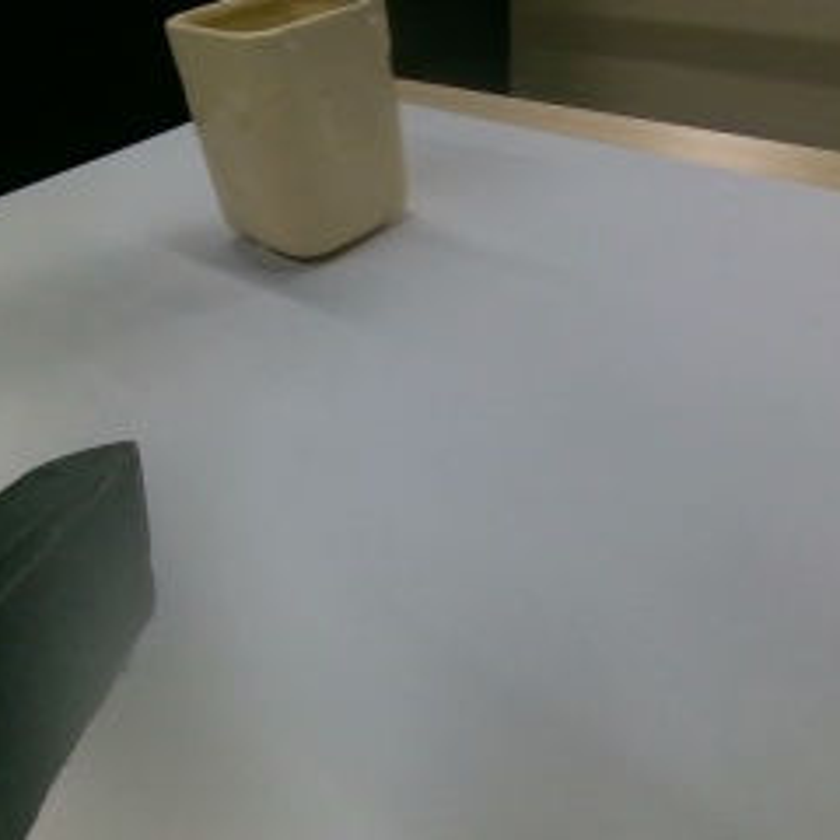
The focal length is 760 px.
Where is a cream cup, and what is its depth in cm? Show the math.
Location: (295, 120)
Endpoints: (201, 139), (395, 115)
Span in the image = sqrt((395 - 201)**2 + (139 - 115)**2) = 195 px
Physical span ~ 9.3 cm
Depth = focal length * physical span / span in the image = 760 * 9.3 / 195 = 36.2 cm
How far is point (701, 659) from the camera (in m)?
0.19
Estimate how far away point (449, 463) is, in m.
0.26
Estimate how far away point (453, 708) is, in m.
0.19
